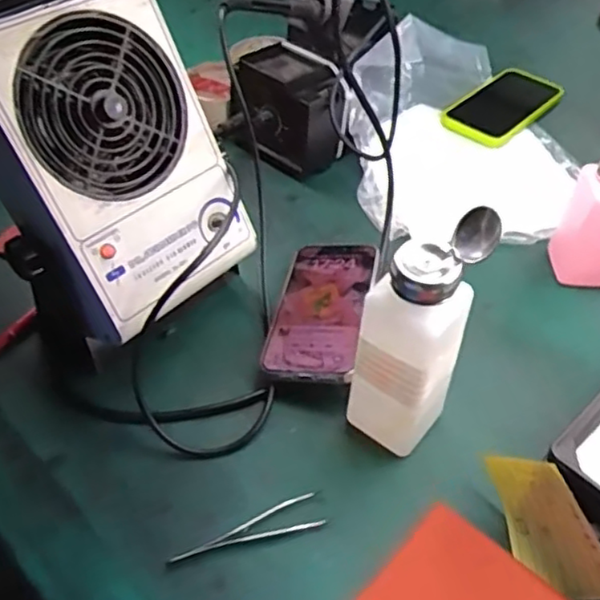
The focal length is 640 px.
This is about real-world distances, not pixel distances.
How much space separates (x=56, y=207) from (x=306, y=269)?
0.762 ft

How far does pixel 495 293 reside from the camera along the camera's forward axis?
579mm

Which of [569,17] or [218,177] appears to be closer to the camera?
[218,177]

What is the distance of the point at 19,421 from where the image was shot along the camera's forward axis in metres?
0.49

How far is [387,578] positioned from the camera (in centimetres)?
40.6

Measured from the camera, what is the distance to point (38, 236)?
45.3cm

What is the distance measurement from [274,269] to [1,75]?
0.28 m

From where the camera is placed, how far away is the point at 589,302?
22.74 inches

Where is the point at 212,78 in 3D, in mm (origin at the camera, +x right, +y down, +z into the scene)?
(-105, -264, 766)

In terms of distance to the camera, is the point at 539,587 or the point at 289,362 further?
the point at 289,362

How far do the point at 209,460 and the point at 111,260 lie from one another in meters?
0.16

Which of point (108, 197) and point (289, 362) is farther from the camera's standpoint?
point (289, 362)

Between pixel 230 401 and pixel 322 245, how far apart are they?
18.5cm

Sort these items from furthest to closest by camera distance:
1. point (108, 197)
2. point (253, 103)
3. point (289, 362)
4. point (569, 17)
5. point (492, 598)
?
point (569, 17)
point (253, 103)
point (289, 362)
point (108, 197)
point (492, 598)

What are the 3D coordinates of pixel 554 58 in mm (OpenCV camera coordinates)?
(362, -343, 914)

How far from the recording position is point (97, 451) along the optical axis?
0.47 metres

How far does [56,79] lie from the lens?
41.7 cm

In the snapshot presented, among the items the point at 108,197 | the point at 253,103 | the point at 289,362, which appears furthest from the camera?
the point at 253,103

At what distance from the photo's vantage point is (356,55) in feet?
2.12

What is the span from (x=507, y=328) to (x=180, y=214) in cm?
29.4

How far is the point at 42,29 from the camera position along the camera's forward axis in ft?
1.34

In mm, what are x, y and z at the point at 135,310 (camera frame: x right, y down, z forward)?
(-118, 8, 463)

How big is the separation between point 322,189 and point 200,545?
390 mm
